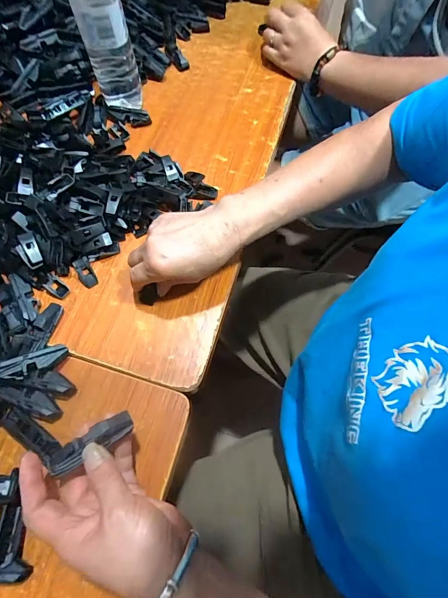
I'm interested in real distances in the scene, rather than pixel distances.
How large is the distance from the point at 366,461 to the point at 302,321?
26.8 centimetres

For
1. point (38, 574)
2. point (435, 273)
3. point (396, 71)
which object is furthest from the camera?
point (396, 71)

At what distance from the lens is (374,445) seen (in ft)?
0.730

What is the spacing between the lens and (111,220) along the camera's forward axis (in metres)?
0.416

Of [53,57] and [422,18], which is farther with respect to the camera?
[53,57]

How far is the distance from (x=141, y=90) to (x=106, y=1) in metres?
0.142

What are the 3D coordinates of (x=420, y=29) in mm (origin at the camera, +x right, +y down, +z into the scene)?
(285, -393, 472)

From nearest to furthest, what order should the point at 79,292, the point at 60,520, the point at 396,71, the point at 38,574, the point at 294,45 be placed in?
the point at 60,520
the point at 38,574
the point at 79,292
the point at 396,71
the point at 294,45

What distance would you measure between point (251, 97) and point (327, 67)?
0.405 ft

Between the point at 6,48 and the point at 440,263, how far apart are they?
0.737 metres

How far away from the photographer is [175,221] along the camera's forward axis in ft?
1.092

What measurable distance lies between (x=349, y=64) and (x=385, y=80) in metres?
0.062

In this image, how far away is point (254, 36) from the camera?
61.2cm

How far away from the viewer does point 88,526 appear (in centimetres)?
25.1

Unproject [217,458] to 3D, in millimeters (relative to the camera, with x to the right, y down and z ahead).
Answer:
(-12, 239, 509)

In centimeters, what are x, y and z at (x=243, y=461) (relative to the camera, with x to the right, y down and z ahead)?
(2.6, 23.5, 49.2)

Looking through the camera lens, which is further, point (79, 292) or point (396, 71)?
point (396, 71)

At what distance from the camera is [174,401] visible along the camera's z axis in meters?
0.357

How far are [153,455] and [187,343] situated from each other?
0.118 meters

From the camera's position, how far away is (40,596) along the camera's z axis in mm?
300

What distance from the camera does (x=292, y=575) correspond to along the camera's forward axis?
0.374 m

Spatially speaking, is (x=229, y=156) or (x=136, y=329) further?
(x=229, y=156)

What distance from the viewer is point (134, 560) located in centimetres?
23.0
